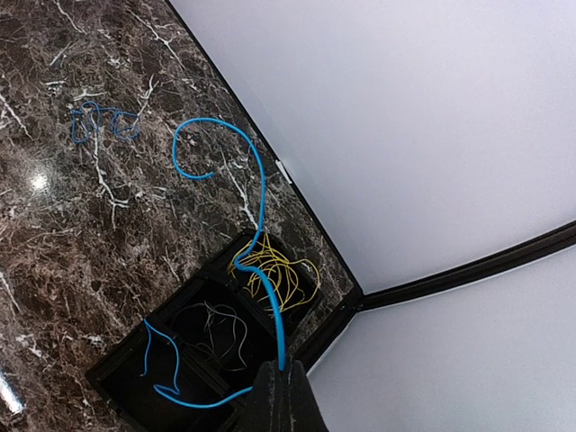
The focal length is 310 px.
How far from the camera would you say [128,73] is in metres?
0.551

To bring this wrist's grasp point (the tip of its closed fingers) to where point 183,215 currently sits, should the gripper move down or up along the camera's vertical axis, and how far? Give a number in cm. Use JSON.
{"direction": "up", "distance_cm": 5.4}

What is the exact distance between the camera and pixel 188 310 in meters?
0.456

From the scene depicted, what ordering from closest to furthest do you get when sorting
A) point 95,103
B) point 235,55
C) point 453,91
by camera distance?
point 453,91 < point 95,103 < point 235,55

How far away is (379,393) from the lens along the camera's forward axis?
40.3 centimetres

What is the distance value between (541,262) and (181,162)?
0.683 meters

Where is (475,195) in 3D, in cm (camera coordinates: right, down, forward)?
(35.5, -3.8, 48.1)

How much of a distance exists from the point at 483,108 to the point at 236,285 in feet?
1.608

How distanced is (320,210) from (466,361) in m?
0.468

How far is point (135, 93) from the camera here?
1.792 feet

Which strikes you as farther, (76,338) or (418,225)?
(418,225)

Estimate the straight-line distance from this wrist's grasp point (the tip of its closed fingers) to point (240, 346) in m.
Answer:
0.407

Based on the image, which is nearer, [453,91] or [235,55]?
[453,91]

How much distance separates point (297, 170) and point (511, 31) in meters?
0.541

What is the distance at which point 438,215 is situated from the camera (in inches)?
21.39

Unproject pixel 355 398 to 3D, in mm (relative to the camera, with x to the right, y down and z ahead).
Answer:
(121, 290, 425)

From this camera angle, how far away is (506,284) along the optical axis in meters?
0.429

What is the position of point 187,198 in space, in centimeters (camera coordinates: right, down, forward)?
(-16.4, -3.3, 53.4)

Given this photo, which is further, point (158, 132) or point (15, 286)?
point (158, 132)

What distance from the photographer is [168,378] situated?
39.4 cm

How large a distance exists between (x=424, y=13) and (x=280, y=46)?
317 millimetres

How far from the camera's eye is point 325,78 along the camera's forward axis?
0.577 meters

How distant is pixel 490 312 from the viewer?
0.400m

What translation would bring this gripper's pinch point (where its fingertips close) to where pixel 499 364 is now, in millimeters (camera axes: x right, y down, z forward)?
(280, 136, 201)

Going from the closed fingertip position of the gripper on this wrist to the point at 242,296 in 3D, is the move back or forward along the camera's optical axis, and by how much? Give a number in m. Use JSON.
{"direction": "forward", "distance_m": 0.343}

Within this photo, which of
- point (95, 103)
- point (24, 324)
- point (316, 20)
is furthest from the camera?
point (316, 20)

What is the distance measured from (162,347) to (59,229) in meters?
0.236
